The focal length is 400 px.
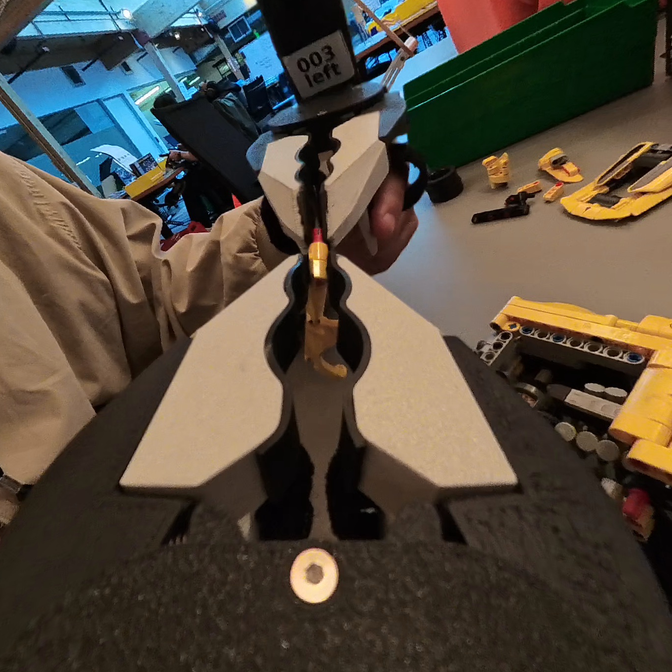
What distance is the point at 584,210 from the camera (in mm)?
339

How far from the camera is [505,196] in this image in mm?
430

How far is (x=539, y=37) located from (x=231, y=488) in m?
0.771

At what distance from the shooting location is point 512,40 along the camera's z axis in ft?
1.920

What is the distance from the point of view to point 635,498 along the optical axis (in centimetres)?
14.2

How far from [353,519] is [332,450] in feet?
0.180

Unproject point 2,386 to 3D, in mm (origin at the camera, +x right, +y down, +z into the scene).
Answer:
(-255, 36, 298)

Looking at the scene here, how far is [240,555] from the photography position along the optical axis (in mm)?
54

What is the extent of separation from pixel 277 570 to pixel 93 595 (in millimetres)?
22

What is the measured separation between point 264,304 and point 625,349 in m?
0.173

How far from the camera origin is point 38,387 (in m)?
0.315

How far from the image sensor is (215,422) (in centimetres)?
7.5

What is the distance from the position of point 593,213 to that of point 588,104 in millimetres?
250

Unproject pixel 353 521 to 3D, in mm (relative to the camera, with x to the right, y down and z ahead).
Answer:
(9, 105, 241)

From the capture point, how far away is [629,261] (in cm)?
28.6

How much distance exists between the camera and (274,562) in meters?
0.053

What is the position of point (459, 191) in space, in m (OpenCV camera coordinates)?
(0.151, -0.181, 0.483)
